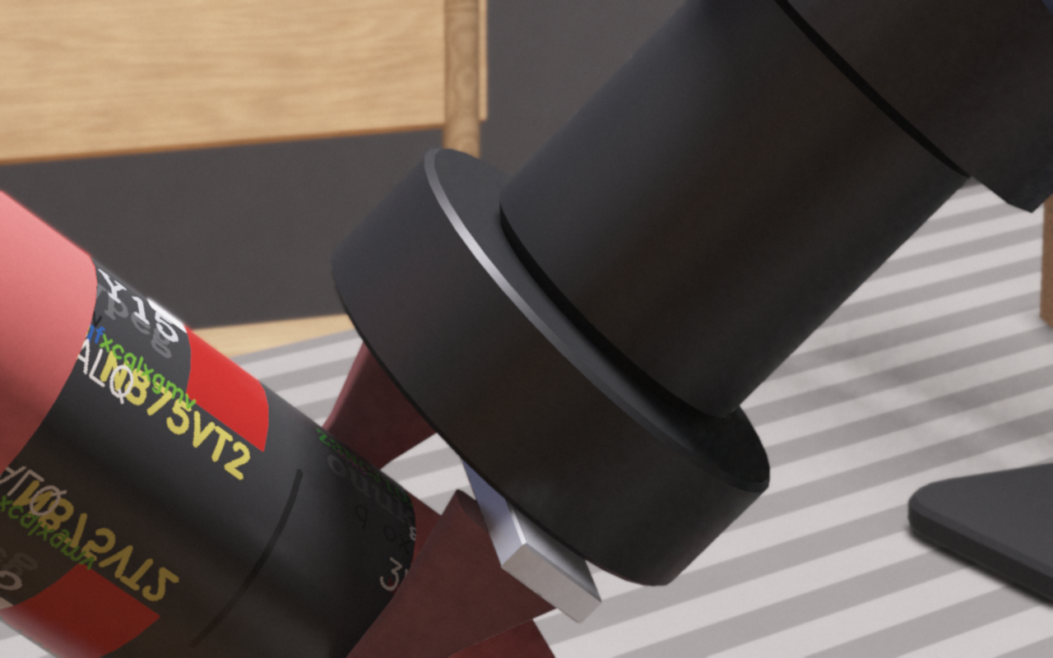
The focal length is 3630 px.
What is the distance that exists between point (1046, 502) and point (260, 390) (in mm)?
543

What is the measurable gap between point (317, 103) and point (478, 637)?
2.068m

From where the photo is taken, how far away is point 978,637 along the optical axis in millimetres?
1044

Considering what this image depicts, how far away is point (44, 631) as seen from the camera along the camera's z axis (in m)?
0.618

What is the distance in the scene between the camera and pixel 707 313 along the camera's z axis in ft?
1.997

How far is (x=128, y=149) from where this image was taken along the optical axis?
262.0 cm

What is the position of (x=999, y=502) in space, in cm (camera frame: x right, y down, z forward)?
(14.7, 5.4, 113.2)

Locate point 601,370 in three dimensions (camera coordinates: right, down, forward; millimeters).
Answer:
(13, 7, 603)

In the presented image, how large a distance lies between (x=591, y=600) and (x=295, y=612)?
53 mm

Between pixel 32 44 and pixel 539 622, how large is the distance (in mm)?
1583

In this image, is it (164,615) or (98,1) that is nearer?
(164,615)

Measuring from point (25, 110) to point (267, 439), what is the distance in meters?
1.992

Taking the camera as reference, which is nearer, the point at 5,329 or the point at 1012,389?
the point at 5,329

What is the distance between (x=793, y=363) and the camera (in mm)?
1342

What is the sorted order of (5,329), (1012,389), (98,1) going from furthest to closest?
(98,1) > (1012,389) > (5,329)

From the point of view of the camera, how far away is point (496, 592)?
2.013ft

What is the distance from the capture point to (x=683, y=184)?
604 mm

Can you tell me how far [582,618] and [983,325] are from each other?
81.4cm

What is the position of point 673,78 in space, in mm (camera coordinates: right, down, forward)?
(25, -42, 609)

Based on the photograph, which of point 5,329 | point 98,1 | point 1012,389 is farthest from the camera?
point 98,1

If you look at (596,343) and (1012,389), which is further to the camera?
(1012,389)

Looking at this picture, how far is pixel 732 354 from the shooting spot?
24.21 inches

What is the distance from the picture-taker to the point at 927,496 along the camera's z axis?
1.138m
